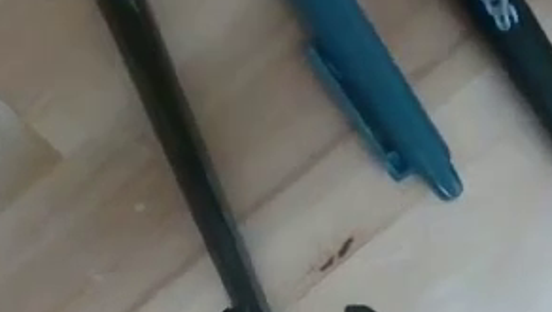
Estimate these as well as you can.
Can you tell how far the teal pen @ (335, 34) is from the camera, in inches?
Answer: I'd estimate 4 inches.
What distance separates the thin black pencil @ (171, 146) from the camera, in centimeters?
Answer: Estimated at 11 centimeters.
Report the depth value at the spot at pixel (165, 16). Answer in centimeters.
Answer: It's 11 centimeters away.
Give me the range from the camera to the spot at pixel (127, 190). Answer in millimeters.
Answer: I'd say 115 millimeters.
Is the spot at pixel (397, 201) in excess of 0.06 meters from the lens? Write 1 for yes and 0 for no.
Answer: 1
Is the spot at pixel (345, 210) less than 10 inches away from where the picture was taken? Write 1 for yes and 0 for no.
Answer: 1
